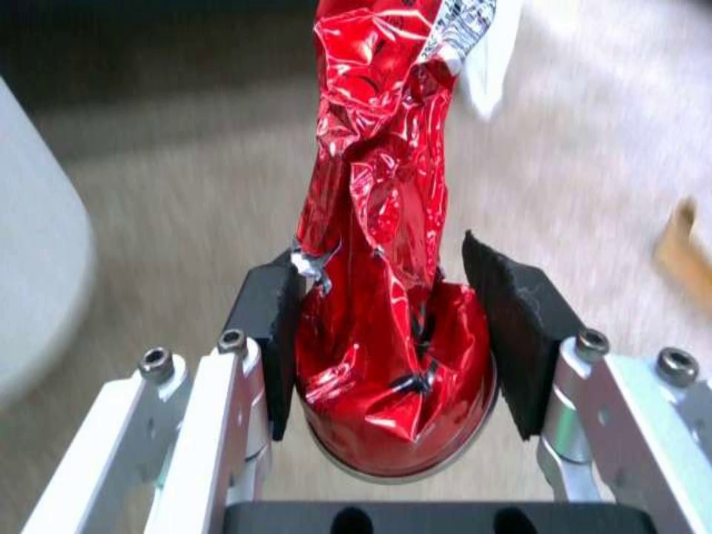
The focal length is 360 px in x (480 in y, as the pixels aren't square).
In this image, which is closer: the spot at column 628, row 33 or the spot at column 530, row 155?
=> The closer one is the spot at column 530, row 155.
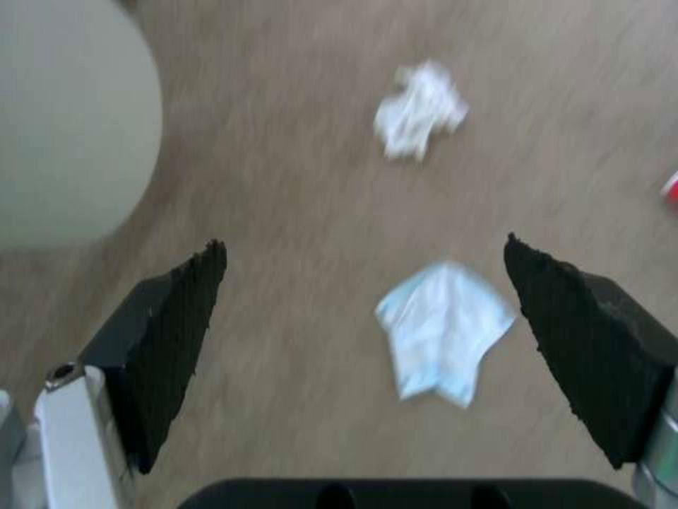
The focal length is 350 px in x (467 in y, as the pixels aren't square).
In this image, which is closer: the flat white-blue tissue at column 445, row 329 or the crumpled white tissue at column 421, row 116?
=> The closer one is the flat white-blue tissue.
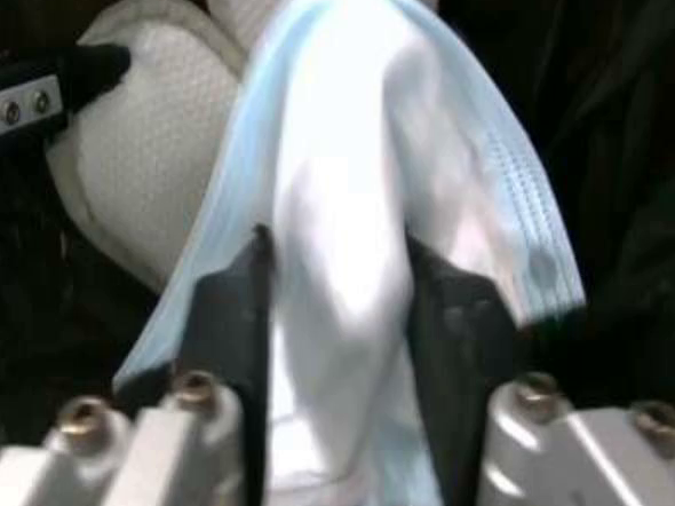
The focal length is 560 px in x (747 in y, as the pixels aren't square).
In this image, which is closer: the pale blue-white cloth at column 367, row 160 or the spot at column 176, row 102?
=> The closer one is the pale blue-white cloth at column 367, row 160.
